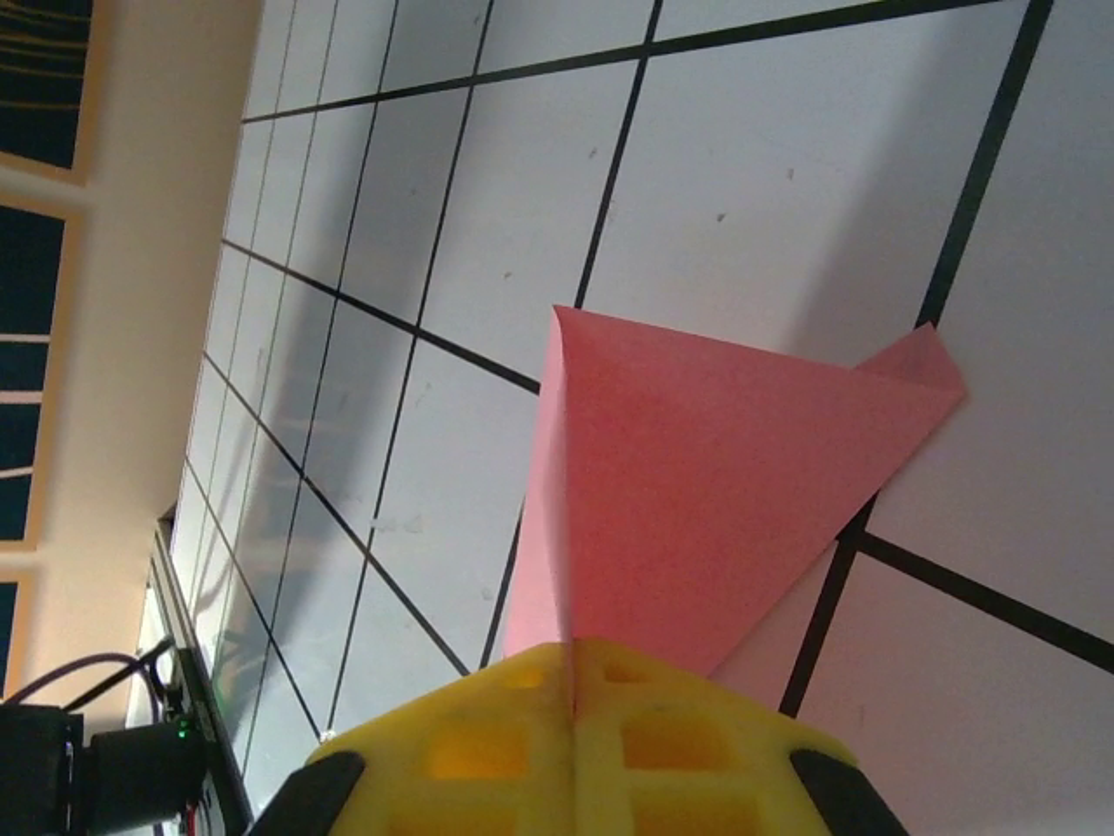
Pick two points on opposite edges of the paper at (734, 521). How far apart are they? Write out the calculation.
Physical size: about 6.8 cm
Opposite edges: (718, 662), (754, 349)
Size in the image = sqrt((754 - 718)^2 + (662 - 349)^2) = 315 px
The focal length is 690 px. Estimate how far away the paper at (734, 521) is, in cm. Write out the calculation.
Depth = focal length * physical size / size in the image = 690 * 6.8 / 315 = 14.9 cm
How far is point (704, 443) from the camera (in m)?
0.141
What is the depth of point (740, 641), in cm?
14.8
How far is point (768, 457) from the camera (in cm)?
13.7
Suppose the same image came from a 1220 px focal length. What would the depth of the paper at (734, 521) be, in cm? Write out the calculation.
Depth = focal length * physical size / size in the image = 1220 * 6.8 / 315 = 26.3 cm
